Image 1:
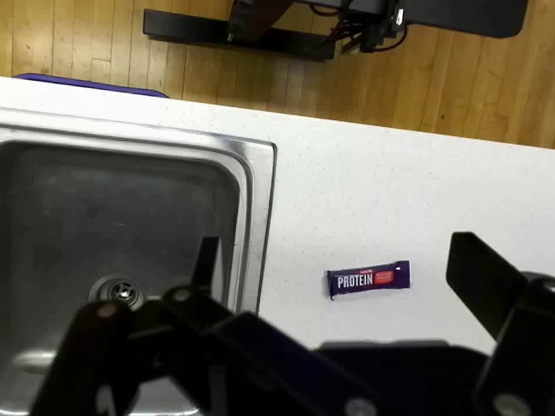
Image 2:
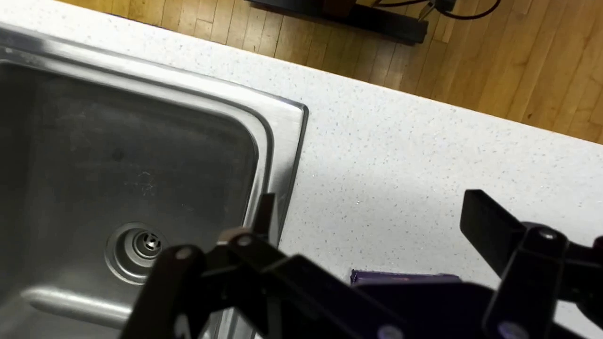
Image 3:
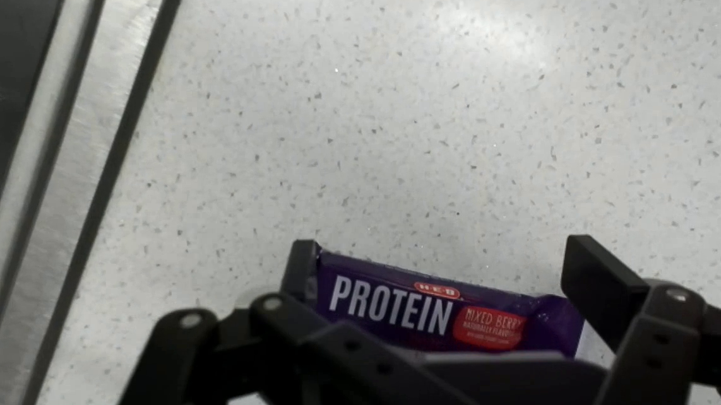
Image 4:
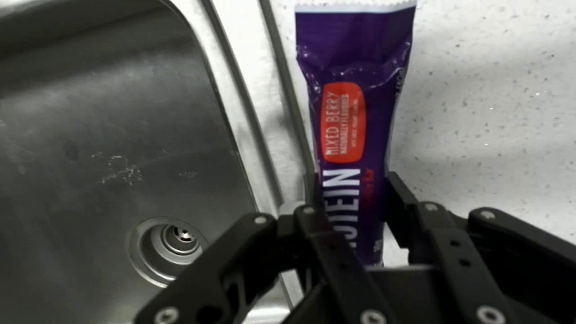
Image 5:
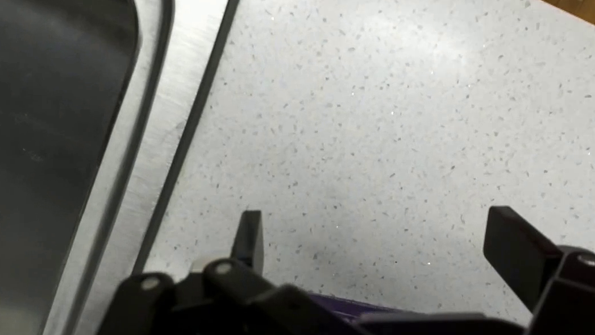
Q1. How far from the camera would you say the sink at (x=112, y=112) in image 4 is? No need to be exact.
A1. 37 centimeters

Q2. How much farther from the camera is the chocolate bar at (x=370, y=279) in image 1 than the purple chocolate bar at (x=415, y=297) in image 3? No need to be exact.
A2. 47 centimeters

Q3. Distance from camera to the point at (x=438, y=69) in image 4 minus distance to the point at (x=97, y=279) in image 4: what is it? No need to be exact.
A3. -25 centimeters

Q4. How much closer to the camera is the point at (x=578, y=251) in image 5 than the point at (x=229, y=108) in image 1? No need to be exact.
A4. 48 centimeters

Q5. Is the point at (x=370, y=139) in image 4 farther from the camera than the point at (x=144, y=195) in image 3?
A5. no

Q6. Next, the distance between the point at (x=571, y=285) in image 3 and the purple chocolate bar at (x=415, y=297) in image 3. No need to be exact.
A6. 8 centimeters

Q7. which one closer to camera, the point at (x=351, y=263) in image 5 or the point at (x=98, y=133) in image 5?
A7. the point at (x=351, y=263) in image 5

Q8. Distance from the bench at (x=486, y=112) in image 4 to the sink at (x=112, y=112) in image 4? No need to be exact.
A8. 36 centimeters

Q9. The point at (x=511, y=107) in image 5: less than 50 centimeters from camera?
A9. yes

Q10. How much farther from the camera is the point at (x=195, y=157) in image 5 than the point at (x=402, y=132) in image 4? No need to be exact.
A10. 5 centimeters

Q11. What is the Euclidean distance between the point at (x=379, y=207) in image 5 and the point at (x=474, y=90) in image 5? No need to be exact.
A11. 10 centimeters

